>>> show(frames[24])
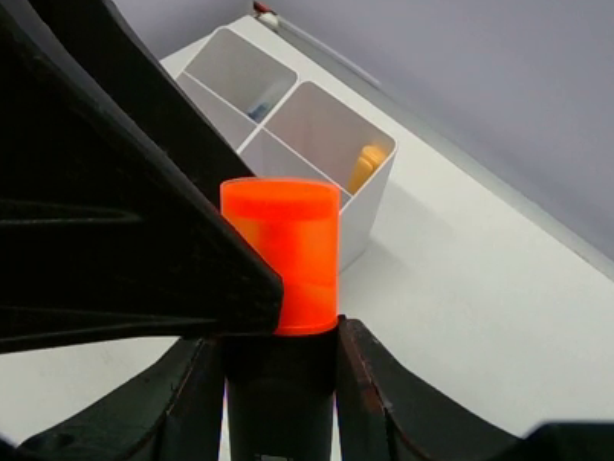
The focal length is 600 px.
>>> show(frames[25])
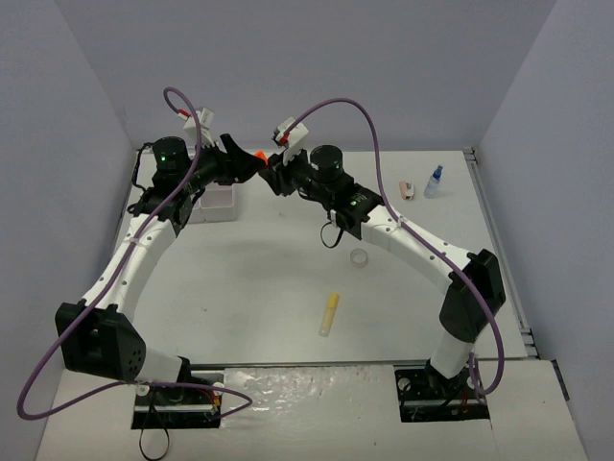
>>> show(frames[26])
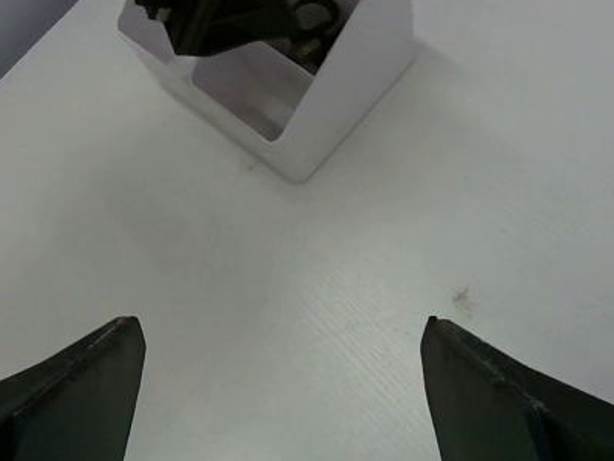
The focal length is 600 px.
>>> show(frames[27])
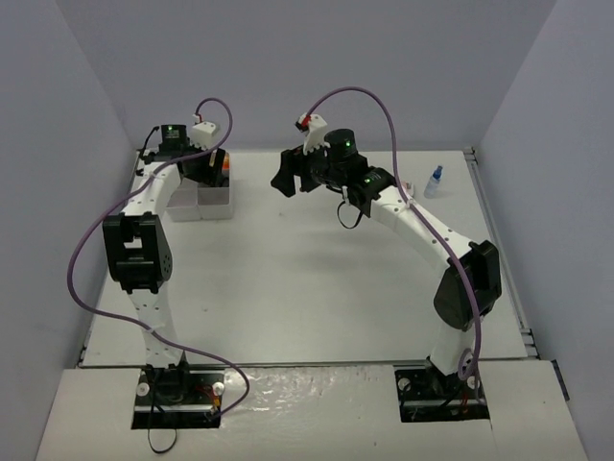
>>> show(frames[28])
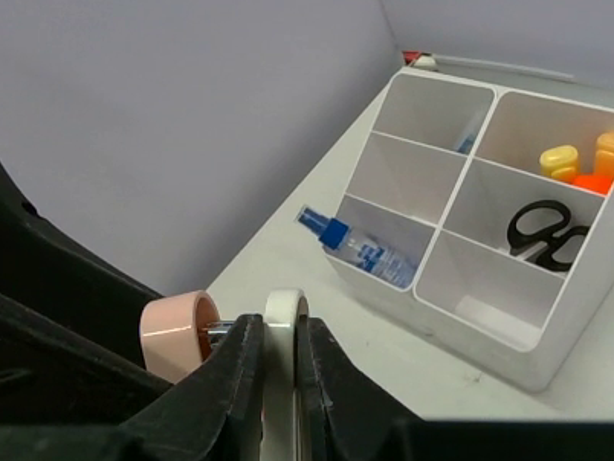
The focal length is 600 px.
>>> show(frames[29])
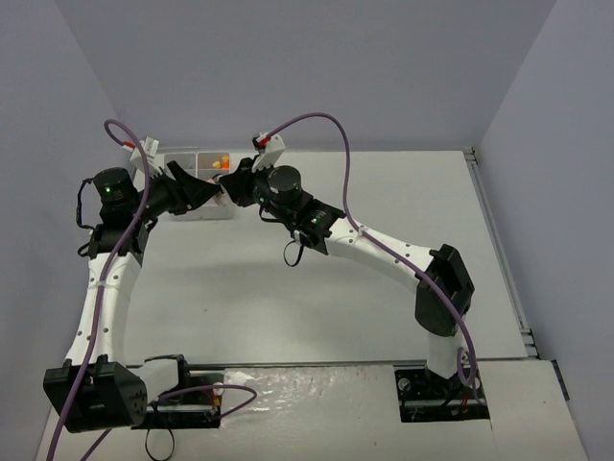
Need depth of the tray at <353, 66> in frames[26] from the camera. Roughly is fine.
Approximately 403 millimeters
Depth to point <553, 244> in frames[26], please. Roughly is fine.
Approximately 399 millimeters
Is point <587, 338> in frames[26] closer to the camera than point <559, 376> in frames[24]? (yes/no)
Yes
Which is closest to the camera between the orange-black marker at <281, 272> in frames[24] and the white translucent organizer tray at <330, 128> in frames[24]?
The orange-black marker
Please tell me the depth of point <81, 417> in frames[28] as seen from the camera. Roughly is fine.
Approximately 137 millimeters
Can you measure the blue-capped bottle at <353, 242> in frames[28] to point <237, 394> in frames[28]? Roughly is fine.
Approximately 396 millimeters
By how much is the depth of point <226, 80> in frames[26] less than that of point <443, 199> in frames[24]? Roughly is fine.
124 millimeters
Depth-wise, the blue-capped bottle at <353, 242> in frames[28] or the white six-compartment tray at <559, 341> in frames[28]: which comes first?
The white six-compartment tray
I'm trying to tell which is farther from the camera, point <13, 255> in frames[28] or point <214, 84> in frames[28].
Point <214, 84> in frames[28]
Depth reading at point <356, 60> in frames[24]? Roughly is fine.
Approximately 688 millimeters
